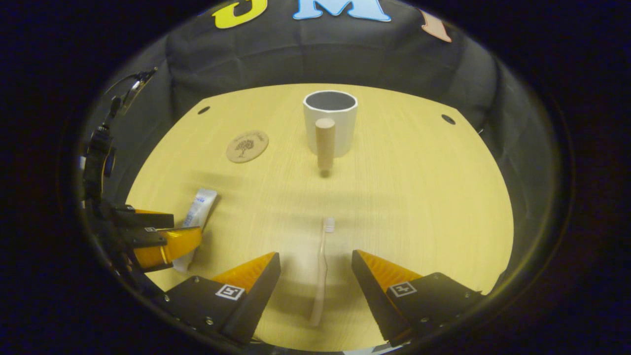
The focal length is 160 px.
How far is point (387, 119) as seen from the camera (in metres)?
0.32

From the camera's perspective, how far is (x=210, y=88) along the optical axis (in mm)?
559

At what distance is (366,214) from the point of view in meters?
0.20

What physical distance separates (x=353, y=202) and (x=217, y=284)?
0.19 metres

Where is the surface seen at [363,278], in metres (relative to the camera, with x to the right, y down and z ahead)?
(0.040, 0.092, 0.106)

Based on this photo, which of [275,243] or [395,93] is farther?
[395,93]

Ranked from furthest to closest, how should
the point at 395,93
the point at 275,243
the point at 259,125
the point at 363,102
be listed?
1. the point at 395,93
2. the point at 363,102
3. the point at 259,125
4. the point at 275,243

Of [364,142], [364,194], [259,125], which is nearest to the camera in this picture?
[364,194]

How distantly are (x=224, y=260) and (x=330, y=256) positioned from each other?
148mm

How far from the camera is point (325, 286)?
5.95 inches

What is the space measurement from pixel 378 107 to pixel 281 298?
1.602 feet

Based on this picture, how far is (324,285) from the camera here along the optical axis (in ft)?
0.50

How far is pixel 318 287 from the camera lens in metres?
0.15

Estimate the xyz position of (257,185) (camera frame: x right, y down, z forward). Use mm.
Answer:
(-93, 6, 235)

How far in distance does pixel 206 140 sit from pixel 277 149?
210 mm

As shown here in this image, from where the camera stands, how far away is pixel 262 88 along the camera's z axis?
0.47 metres

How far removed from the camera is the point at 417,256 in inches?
6.30

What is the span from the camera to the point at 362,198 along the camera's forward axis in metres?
0.21

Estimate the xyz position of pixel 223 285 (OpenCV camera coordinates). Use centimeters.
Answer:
(-5.8, 7.4, 6.4)

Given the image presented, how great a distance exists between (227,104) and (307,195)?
473 mm

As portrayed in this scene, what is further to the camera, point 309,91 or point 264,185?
point 309,91

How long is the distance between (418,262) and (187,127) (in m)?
0.69

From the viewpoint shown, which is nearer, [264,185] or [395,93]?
[264,185]
